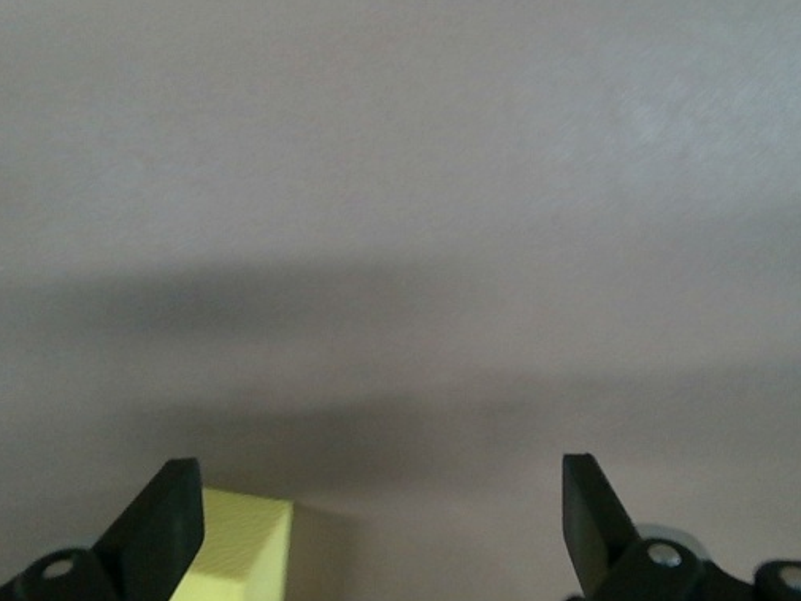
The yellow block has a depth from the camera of 0.222 metres.
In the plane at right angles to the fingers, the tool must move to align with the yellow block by 0.059 metres to the left and 0.070 metres down.
